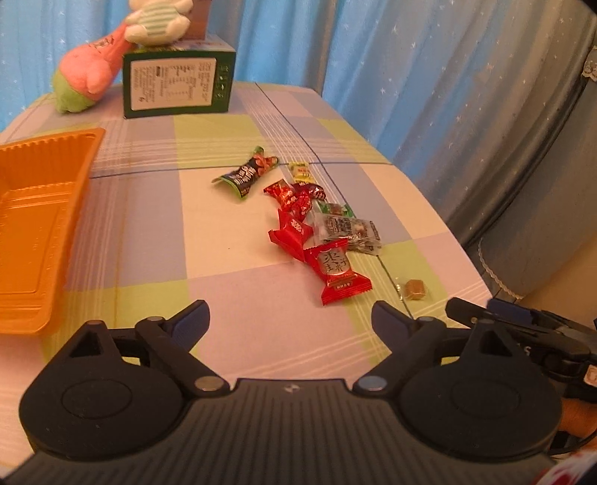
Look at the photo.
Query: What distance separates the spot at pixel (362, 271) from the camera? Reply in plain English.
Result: Roughly 12.1 inches.
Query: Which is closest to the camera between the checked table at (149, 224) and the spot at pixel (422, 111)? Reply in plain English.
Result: Pretty sure it's the checked table at (149, 224).
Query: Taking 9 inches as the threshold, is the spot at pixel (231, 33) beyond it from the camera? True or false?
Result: True
